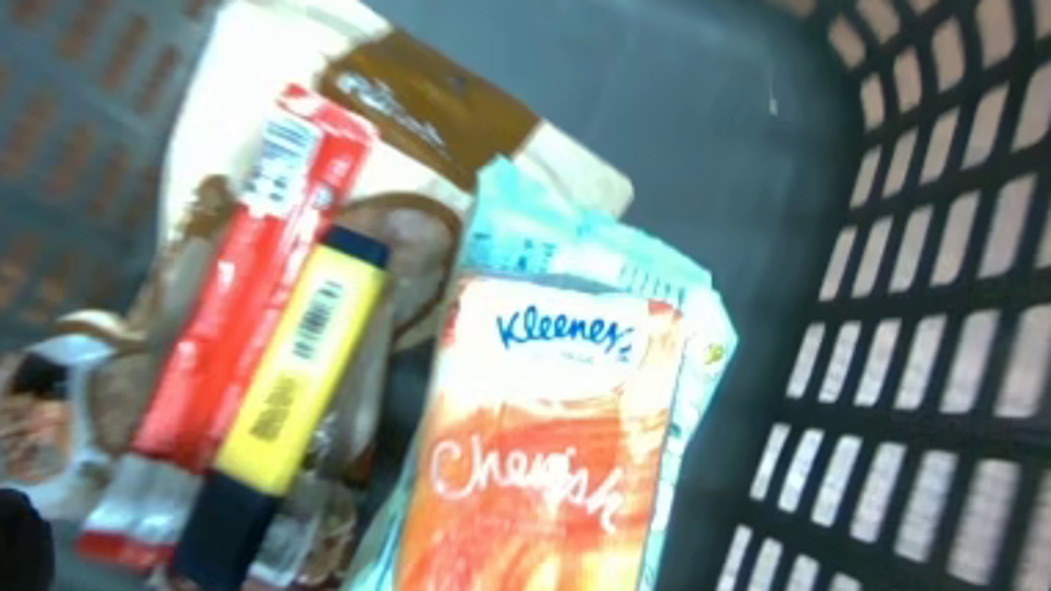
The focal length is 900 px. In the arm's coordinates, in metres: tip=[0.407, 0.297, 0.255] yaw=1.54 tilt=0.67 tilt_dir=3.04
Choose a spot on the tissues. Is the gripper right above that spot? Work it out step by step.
Tissues: pixel (542, 457)
Going straight down, the gripper lands at: (499, 478)
Offset right in the image ≈ 0.009 m
Offset up in the image ≈ 0.004 m
Image right, in the arm's axes = (cos(yaw), sin(yaw)) = (cos(1.54), sin(1.54)) = (0.031, 1.000)
Image up, in the arm's axes = (-sin(yaw), cos(yaw)) = (-1.000, 0.031)
Move = offset right · image right + offset up · image up = 0.009 · (0.031, 1.000) + 0.004 · (-1.000, 0.031) = (-0.004, 0.009) m
Target = tip + move = (0.407, 0.297) + (-0.004, 0.009) = (0.403, 0.306) m
Length of the move = √((-0.004)² + 0.009²) = 0.010 m
Lined up (within 0.02 m)? 0.010 < 0.02, so yes
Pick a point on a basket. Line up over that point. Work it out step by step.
Basket: pixel (1024, 53)
Going straight down, the gripper lands at: (499, 478)
Offset right in the image ≈ 0.142 m
Offset up in the image ≈ 0.110 m
Image right, in the arm's axes = (cos(yaw), sin(yaw)) = (cos(1.54), sin(1.54)) = (0.031, 1.000)
Image up, in the arm's axes = (-sin(yaw), cos(yaw)) = (-1.000, 0.031)
Move = offset right · image right + offset up · image up = 0.142 · (0.031, 1.000) + 0.110 · (-1.000, 0.031) = (-0.106, 0.145) m
Target = tip + move = (0.407, 0.297) + (-0.106, 0.145) = (0.301, 0.442) m
Length of the move = √((-0.106)² + 0.145²) = 0.180 m
Lined up before moving (within 0.02 m)? 0.180 ≥ 0.02, so no
